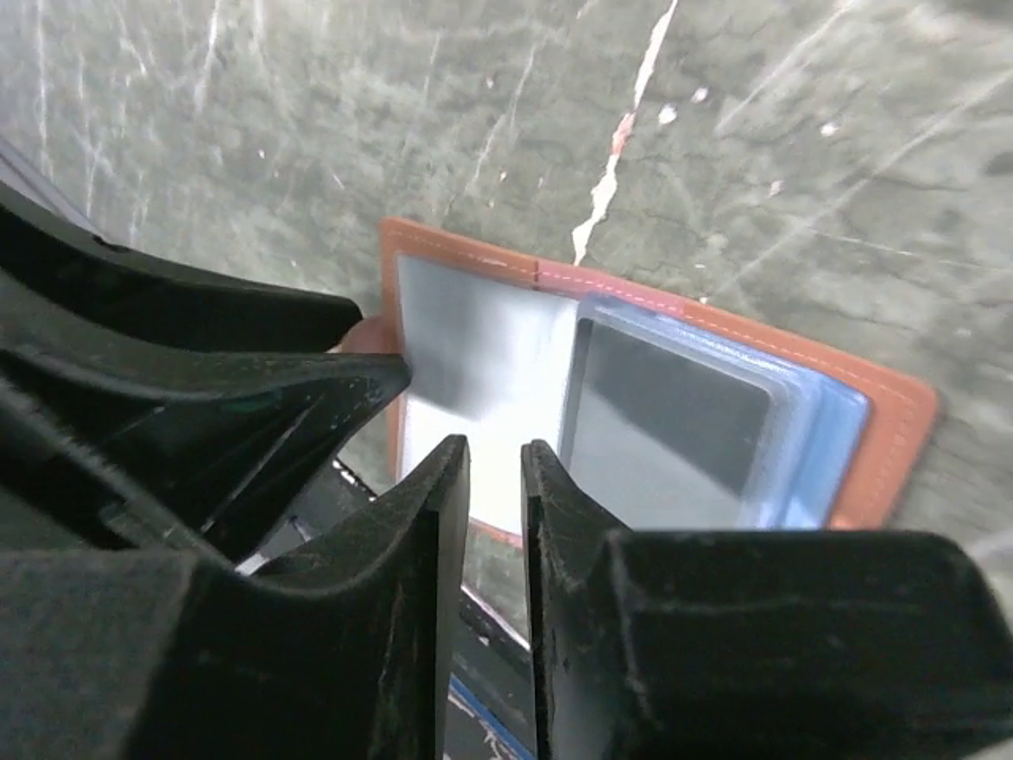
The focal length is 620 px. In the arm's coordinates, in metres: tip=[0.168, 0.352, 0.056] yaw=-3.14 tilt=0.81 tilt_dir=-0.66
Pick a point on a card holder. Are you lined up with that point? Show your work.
Card holder: at (902, 402)
Going straight down, the gripper lands at: (595, 391)
Gap right in the image ≈ 0.073 m
Gap up in the image ≈ 0.017 m
Image right, in the arm's axes = (cos(yaw), sin(yaw)) = (cos(-3.14), sin(-3.14)) = (-1.000, -0.002)
Image up, in the arm's axes = (-sin(yaw), cos(yaw)) = (0.002, -1.000)
Move = gap right × image right + gap up × image up = 0.073 × (-1.000, -0.002) + 0.017 × (0.002, -1.000) = (-0.073, -0.017) m
Target = tip + move = (0.168, 0.352) + (-0.073, -0.017) = (0.095, 0.335) m
Distance to move = √((-0.073)² + (-0.017)²) = 0.075 m
Lined up (within 0.02 m)? 0.075 ≥ 0.02, so no
